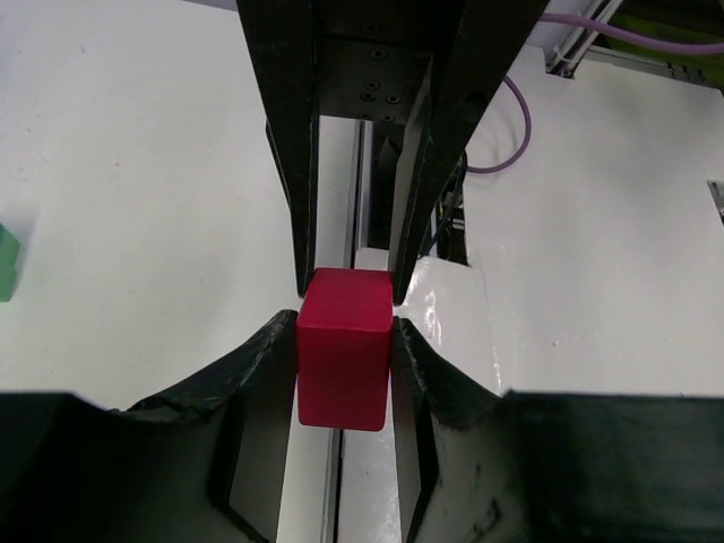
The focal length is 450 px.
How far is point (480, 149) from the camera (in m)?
0.581
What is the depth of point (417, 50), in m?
0.147
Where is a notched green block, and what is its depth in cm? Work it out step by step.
Location: (8, 243)
Edges: (10, 234), (10, 299)
Size in pixels = 299 - 234 = 65 px
True size: about 5.7 cm
Distance = focal length * true size / size in pixels = 450 * 5.7 / 65 = 39.5 cm
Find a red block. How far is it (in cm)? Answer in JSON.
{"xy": [345, 316], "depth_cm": 14.1}
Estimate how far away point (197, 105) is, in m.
0.518
